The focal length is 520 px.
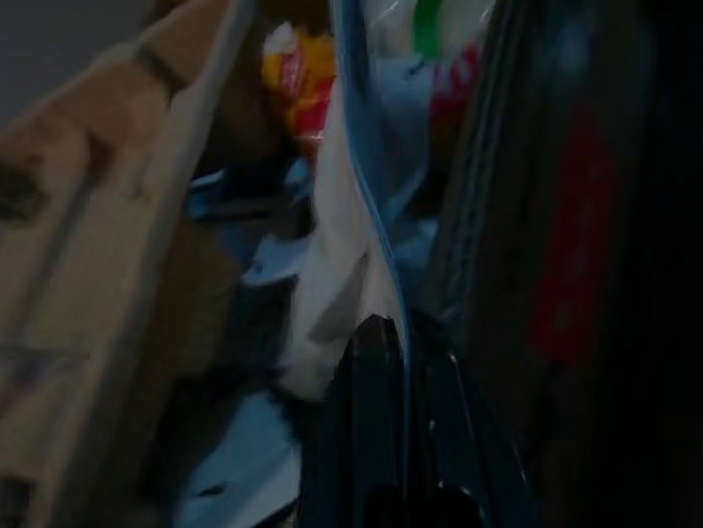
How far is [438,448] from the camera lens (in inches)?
2.74

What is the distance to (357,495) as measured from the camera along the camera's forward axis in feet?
0.216

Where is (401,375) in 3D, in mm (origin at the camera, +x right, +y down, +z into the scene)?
(8, 17, 82)

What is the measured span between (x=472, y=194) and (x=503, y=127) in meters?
0.020

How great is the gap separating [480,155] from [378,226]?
0.031 meters

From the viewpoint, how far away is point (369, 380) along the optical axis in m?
0.081

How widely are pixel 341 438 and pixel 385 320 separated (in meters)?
0.028

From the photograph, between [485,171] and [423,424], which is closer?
[423,424]

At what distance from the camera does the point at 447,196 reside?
0.114m

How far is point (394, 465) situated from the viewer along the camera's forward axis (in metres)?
0.068

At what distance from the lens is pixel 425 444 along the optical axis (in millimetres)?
72

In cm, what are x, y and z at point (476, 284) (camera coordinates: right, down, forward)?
(2.7, 0.4, 11.1)

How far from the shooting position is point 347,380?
0.082m

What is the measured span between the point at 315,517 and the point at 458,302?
55 mm

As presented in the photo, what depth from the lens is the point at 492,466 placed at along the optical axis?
0.069 meters

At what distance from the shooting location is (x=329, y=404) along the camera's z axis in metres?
0.079

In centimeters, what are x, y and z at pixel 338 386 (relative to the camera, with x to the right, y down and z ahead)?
(-0.2, 1.9, 8.2)
